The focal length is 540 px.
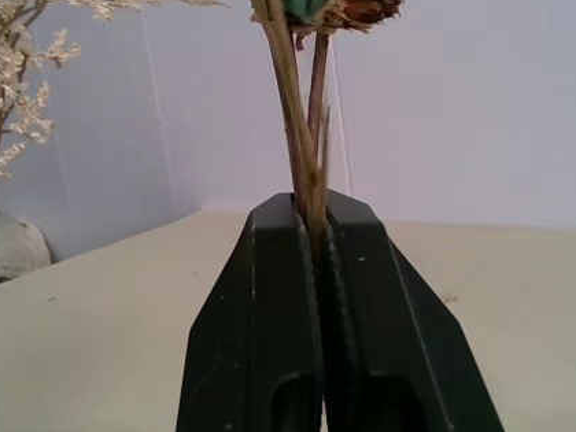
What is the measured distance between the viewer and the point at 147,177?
92.8 cm

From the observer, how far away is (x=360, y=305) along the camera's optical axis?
6.6cm

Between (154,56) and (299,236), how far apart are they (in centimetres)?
81.2

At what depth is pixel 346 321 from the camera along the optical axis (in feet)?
0.215

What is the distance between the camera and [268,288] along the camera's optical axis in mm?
68

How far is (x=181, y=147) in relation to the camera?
0.864m

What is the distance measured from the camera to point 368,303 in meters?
0.067

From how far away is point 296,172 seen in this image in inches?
3.45

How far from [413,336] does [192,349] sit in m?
0.026

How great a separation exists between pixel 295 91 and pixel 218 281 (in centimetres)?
3.6

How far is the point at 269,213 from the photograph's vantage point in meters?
0.082

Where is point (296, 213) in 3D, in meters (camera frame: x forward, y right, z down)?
(0.084, 0.001, 0.000)

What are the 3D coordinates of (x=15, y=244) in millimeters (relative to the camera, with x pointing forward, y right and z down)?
(1128, -591, 64)

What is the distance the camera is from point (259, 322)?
0.210 ft

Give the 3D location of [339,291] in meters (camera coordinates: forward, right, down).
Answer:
(0.069, 0.006, 0.010)
